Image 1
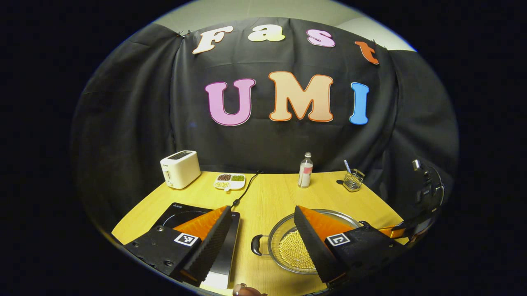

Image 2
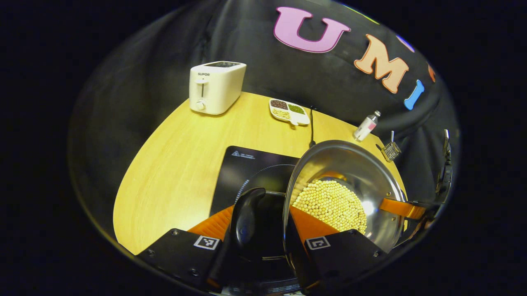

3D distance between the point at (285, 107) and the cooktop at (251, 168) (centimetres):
35.4
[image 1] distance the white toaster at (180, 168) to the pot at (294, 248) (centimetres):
58.1
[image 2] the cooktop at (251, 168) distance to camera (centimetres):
21.7
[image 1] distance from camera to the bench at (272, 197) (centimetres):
52.4
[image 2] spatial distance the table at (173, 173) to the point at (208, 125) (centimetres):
17.4
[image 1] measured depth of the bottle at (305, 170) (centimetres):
56.6
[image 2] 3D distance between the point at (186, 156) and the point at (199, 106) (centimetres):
16.9
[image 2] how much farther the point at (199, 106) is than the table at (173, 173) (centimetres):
10.3
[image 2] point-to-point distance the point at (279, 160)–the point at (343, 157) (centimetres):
11.7
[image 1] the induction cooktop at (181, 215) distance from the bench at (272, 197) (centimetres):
36.5
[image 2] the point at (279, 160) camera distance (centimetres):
24.0
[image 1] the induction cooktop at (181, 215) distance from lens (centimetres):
30.8
